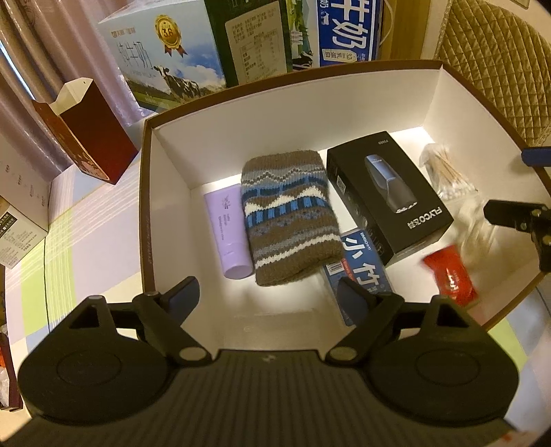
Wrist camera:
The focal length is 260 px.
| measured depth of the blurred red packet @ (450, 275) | 191 millimeters |
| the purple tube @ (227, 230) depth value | 246 millimeters |
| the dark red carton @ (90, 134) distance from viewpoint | 257 millimeters |
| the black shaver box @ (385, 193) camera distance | 218 millimeters |
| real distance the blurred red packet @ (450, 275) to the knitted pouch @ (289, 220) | 164 millimeters |
